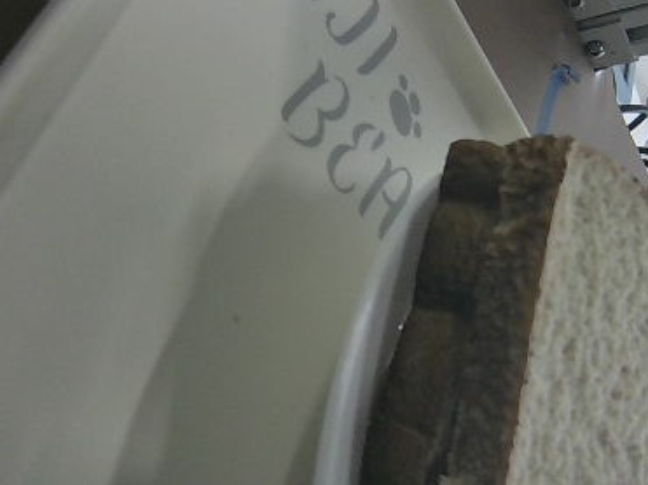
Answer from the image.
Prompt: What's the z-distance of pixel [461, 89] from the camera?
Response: 27.9 cm or so.

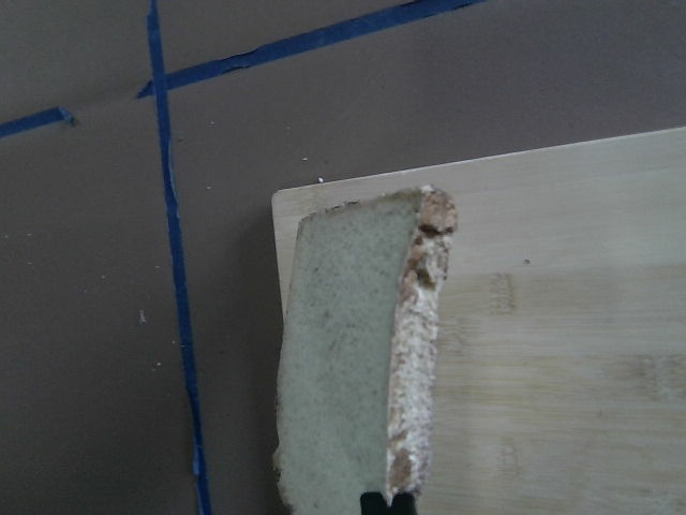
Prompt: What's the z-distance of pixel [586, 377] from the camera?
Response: 22.1 cm or so.

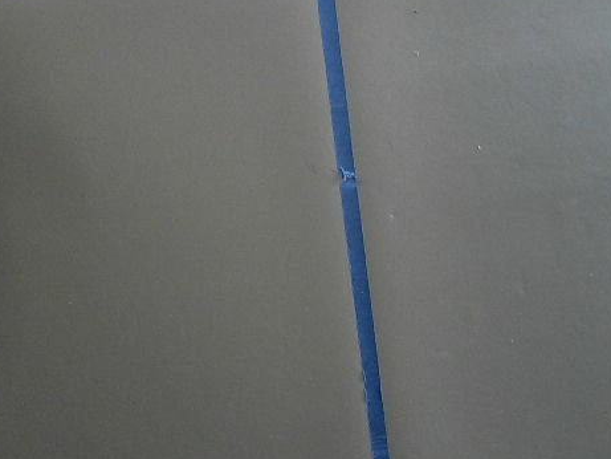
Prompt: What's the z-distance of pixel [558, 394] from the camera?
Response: 35.9 cm or so.

